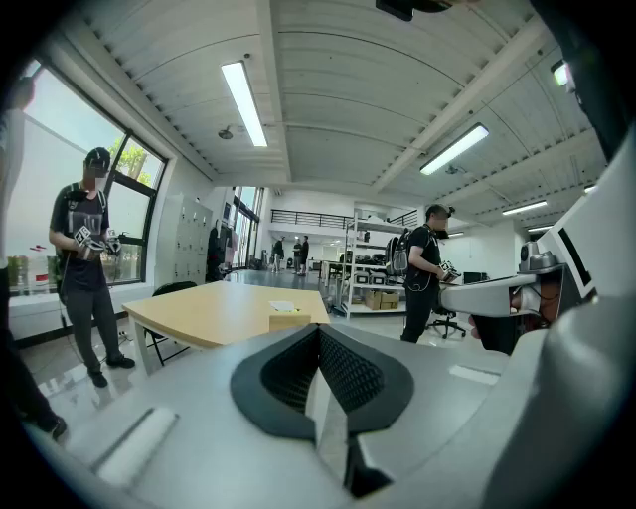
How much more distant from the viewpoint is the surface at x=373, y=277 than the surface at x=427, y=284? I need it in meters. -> Looks like 1.66 m.
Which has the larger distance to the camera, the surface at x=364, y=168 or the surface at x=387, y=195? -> The surface at x=387, y=195 is more distant.
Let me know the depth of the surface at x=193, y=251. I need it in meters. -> It's roughly 2.07 m from the lens.
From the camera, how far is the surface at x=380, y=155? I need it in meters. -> Somewhere near 2.11 m.
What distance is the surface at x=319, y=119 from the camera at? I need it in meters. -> Looks like 1.54 m.
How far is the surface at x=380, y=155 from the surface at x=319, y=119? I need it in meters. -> About 1.16 m apart.
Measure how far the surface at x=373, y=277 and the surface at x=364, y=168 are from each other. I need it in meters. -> Just about 2.07 m.
